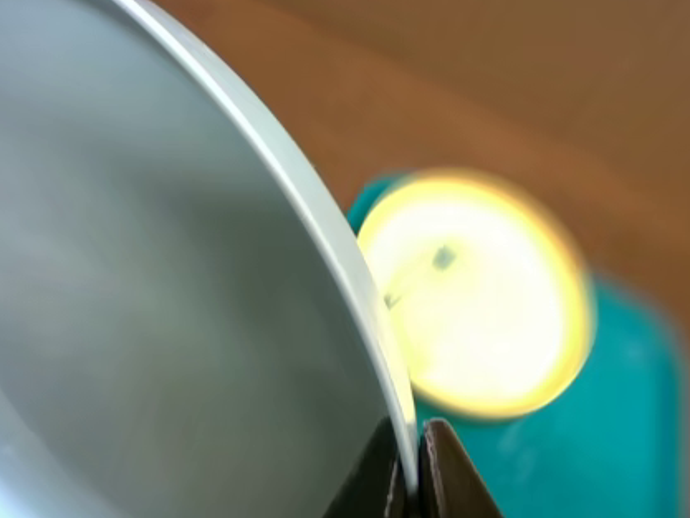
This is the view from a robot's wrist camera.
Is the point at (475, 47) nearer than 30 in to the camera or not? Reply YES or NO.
YES
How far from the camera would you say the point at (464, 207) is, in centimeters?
around 42.7 cm
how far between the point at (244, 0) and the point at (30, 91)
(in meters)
around 0.473 m
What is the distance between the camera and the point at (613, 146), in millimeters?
around 552 mm
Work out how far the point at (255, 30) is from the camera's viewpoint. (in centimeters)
around 51.0 cm
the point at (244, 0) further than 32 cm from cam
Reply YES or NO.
YES
